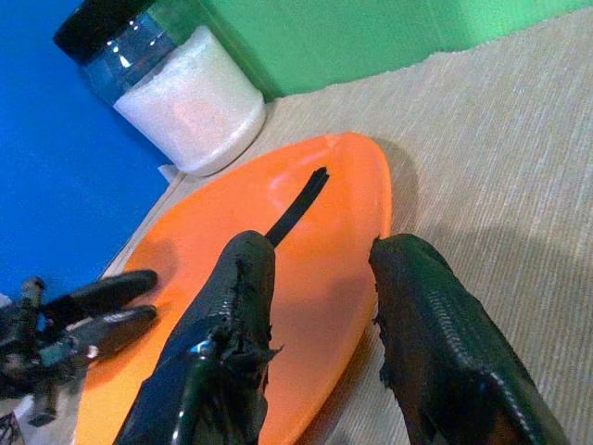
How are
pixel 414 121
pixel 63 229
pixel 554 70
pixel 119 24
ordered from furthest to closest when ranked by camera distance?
pixel 63 229 → pixel 119 24 → pixel 414 121 → pixel 554 70

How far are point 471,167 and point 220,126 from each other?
0.717ft

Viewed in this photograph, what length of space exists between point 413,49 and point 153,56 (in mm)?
201

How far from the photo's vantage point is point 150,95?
30.5 cm

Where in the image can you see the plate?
(277, 278)

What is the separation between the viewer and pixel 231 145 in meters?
0.335

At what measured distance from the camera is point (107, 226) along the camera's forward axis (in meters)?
0.379

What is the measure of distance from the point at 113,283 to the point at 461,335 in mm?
262

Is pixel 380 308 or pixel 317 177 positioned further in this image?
pixel 317 177

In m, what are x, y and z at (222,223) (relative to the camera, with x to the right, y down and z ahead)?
(-0.056, 0.004, 0.286)

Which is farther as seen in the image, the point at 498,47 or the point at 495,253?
the point at 498,47

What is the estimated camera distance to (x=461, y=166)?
18.5cm

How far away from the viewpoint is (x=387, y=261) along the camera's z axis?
89 mm

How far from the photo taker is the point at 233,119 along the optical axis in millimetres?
330

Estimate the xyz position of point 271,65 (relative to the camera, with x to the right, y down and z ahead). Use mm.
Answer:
(-23, -138, 335)

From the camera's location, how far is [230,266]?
0.261ft

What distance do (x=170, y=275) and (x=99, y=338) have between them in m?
0.067

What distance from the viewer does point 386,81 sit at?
0.273 metres
